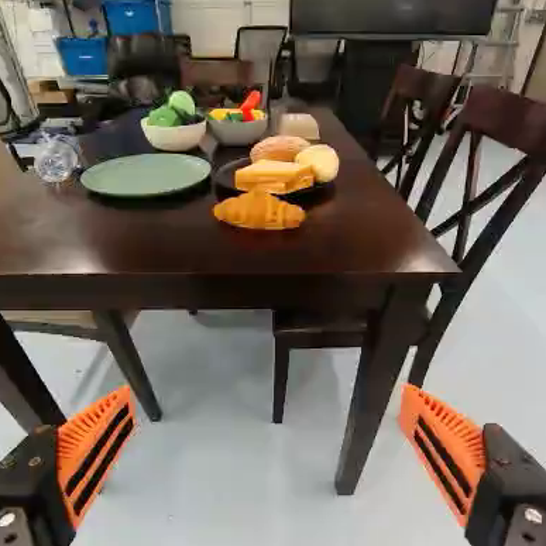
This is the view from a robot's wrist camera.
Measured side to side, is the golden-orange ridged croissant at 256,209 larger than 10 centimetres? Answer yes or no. No
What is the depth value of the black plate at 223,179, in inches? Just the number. 25.4
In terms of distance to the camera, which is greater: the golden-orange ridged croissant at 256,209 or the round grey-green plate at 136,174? round grey-green plate
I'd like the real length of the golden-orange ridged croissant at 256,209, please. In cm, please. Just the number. 13.9
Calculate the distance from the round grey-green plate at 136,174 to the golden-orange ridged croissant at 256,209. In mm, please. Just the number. 340
